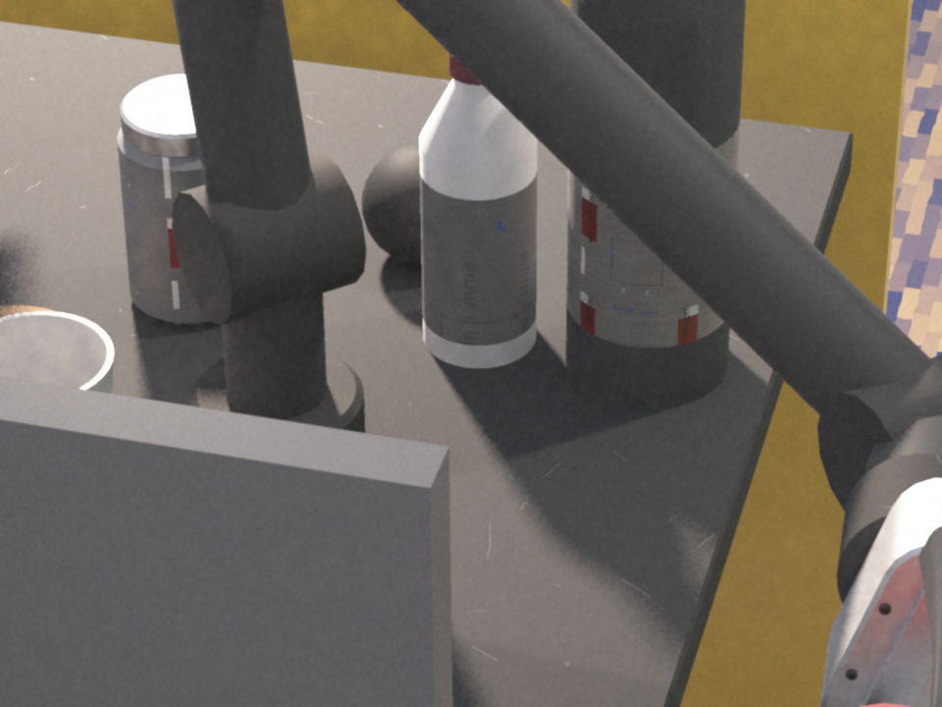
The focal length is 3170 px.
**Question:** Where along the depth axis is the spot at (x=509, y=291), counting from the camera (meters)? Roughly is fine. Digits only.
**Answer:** 1.7

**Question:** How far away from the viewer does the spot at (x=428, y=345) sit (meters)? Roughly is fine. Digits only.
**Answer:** 1.7

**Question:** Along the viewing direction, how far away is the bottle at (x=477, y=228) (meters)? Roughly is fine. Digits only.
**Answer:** 1.7

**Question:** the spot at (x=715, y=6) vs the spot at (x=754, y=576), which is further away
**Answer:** spot at (x=754, y=576)

